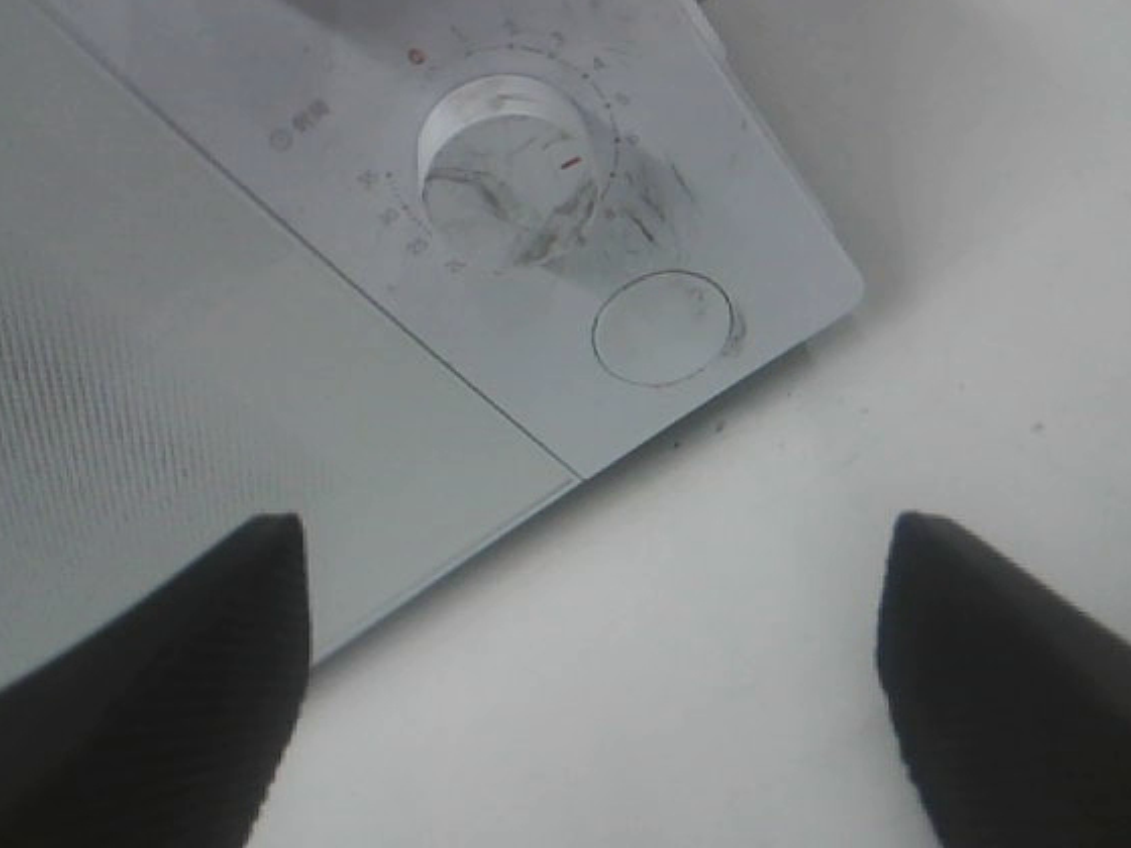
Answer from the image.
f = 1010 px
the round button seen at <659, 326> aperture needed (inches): 1.4
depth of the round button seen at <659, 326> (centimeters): 25.0
